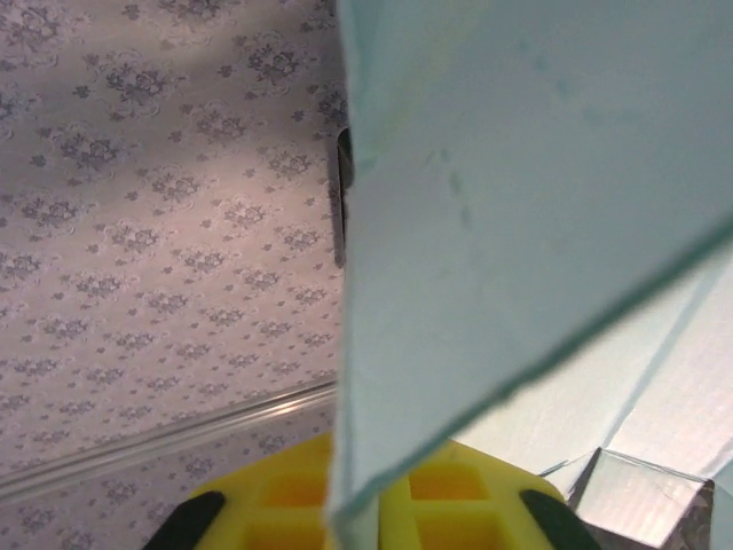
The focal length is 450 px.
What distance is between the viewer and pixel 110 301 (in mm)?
577

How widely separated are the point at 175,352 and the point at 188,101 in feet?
1.298

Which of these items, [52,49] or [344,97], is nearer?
[52,49]

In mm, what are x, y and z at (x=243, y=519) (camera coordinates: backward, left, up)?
(-58, 16, -32)

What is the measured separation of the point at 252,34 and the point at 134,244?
27.8 cm

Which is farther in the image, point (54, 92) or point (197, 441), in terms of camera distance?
point (197, 441)

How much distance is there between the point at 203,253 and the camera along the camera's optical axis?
573mm

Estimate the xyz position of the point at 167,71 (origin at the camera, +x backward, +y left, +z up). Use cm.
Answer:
(-41.6, 18.8, 19.1)

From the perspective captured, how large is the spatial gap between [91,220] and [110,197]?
38 millimetres

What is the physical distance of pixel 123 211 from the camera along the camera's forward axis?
49.8 cm

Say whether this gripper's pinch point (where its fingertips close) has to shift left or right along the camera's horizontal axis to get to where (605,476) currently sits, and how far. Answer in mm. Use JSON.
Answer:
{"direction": "right", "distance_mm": 78}

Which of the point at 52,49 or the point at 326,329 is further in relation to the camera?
the point at 326,329

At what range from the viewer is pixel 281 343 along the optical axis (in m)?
0.750

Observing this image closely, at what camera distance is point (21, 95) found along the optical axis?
0.392 metres

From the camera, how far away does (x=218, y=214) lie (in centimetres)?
54.1

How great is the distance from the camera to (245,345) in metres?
0.724

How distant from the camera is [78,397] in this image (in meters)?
0.677

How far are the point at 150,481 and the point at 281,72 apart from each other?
2.321ft

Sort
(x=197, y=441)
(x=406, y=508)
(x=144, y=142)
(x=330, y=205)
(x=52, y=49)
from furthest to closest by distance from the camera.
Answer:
1. (x=197, y=441)
2. (x=330, y=205)
3. (x=144, y=142)
4. (x=52, y=49)
5. (x=406, y=508)

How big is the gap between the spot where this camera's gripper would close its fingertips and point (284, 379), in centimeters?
76.8

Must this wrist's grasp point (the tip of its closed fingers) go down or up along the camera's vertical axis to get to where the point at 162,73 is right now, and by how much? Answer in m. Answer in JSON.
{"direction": "up", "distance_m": 0.225}

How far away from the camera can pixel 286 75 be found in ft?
1.490

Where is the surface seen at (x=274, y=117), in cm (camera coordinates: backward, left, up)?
(-48.1, 10.1, 17.0)

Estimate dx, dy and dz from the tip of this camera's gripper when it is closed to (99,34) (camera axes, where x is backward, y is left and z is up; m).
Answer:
(-0.287, 0.232, 0.242)

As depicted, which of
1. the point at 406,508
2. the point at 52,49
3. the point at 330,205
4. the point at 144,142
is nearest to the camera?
the point at 406,508

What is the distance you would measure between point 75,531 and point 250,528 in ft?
2.914
